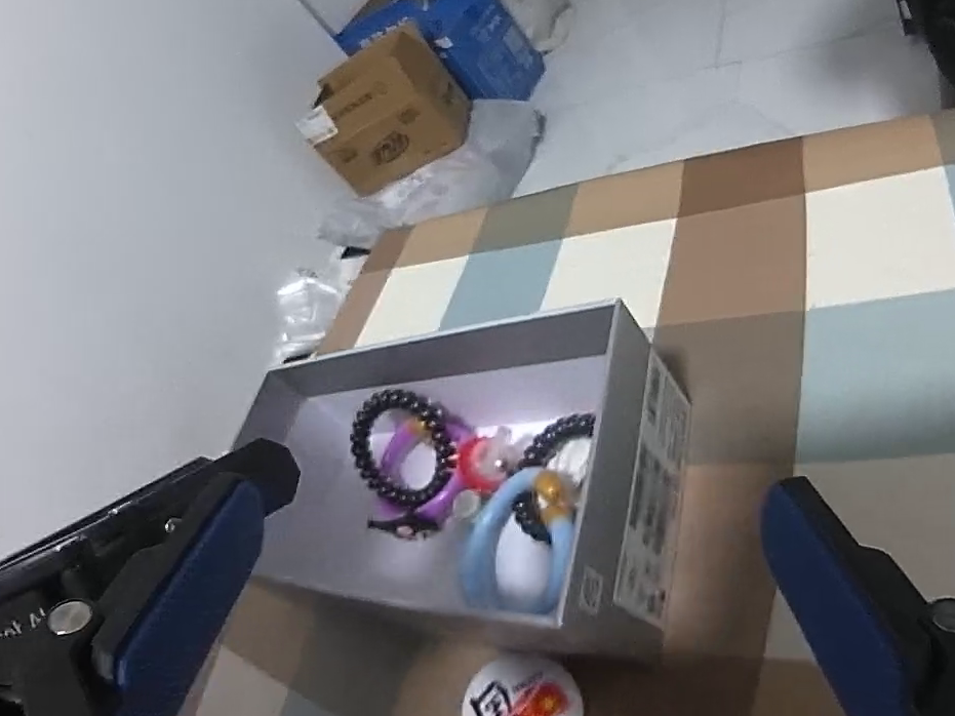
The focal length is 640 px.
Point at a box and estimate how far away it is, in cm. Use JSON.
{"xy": [386, 114], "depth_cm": 110.9}
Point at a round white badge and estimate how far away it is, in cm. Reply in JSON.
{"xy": [523, 702], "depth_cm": 17.1}
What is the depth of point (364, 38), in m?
1.28
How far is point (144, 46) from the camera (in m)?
0.94
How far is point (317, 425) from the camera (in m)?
0.29
